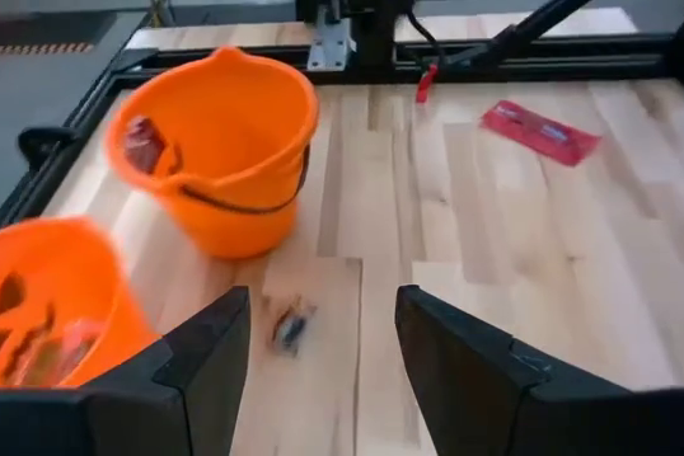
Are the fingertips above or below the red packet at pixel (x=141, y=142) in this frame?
Below

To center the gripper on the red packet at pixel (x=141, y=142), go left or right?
Left

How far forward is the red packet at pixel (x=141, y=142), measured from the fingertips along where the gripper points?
Around 26 cm

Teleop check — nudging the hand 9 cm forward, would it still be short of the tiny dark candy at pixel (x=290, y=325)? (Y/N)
Y

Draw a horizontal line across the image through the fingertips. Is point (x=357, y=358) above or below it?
Below

